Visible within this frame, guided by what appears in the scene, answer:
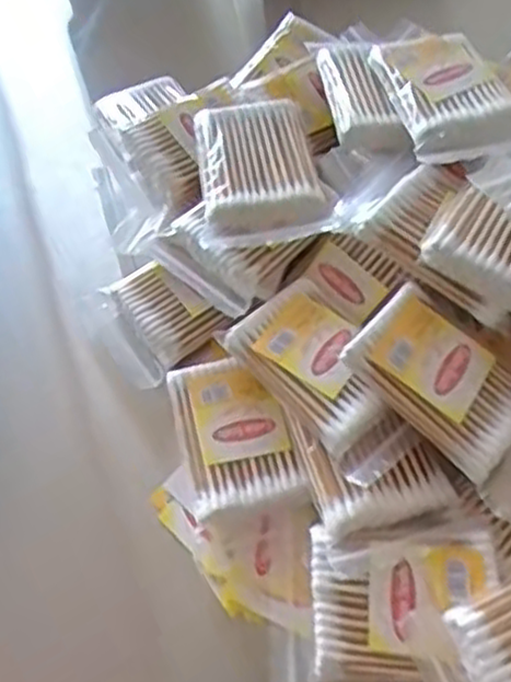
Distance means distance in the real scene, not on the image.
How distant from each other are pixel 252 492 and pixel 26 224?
3.292 feet

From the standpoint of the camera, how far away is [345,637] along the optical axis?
1.091 ft

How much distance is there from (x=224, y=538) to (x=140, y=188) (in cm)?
18.5

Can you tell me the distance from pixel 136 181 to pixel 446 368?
193 mm

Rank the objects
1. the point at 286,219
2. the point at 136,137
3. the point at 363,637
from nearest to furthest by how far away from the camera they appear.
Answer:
the point at 363,637, the point at 286,219, the point at 136,137

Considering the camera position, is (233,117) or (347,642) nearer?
(347,642)

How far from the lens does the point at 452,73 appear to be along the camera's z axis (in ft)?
1.253

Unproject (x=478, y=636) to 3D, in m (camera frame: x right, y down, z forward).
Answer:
(0.076, 0.101, 0.303)

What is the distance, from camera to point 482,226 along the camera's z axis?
0.332 metres

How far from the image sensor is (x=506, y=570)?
32.7 centimetres

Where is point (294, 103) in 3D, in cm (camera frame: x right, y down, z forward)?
(2.2, -12.7, 40.4)

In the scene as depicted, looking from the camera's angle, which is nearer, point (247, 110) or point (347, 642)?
point (347, 642)

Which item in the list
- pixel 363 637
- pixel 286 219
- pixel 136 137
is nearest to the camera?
pixel 363 637

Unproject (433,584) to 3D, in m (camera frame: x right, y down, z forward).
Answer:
(0.068, 0.092, 0.332)

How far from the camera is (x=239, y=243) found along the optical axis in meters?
0.365

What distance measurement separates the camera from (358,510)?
337mm

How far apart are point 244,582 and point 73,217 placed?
3.420 ft

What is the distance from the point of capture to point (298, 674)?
33.6cm

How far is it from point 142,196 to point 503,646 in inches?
10.25

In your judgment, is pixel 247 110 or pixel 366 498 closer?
pixel 366 498

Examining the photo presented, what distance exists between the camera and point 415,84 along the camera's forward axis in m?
0.379

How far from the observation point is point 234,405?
37.1 cm

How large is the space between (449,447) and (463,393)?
2.2 cm
